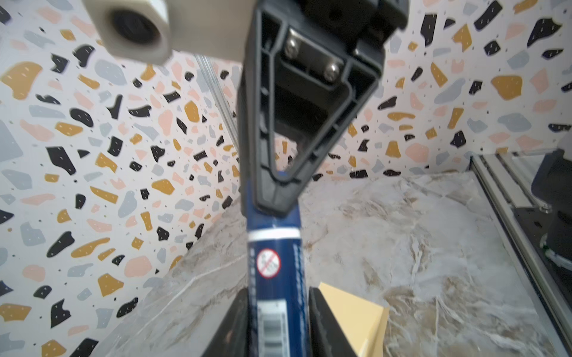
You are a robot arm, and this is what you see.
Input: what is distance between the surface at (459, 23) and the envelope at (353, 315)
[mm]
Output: 591
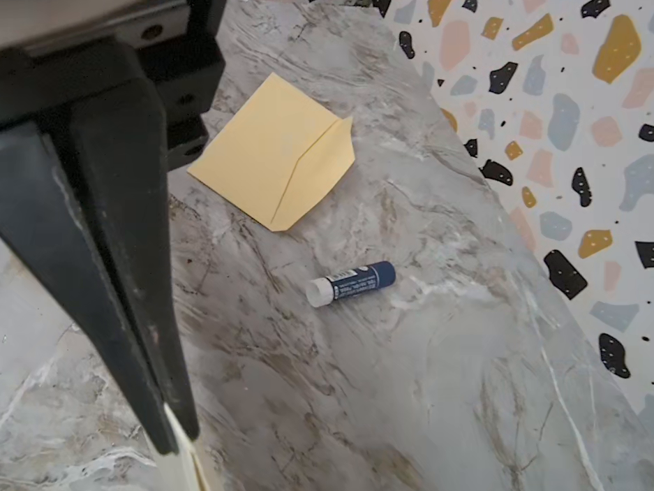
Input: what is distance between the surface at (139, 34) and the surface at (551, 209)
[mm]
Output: 665
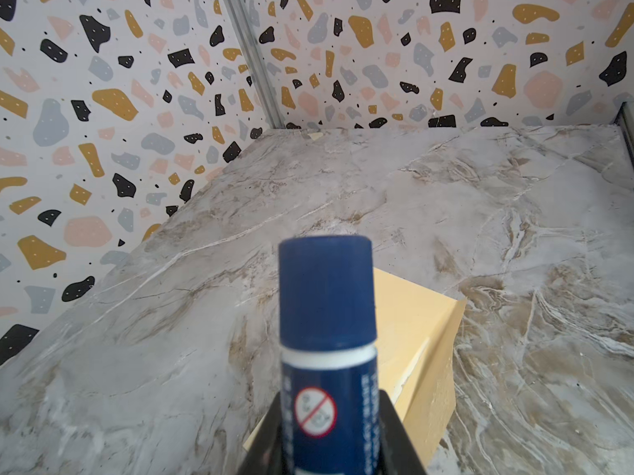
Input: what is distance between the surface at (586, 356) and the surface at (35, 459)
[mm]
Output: 539
